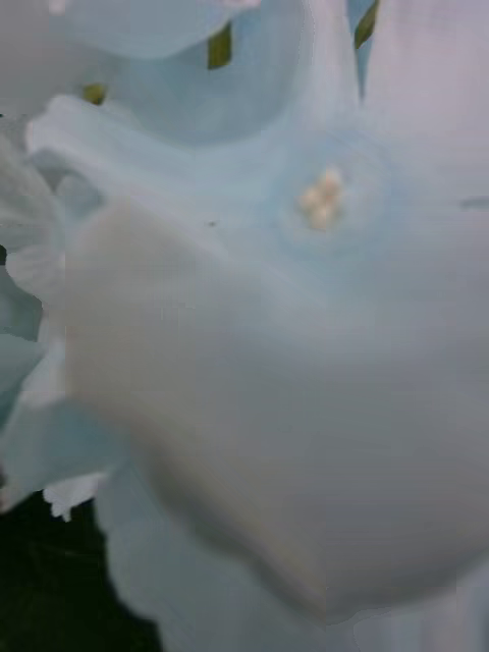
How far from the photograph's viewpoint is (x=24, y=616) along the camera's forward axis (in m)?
0.08
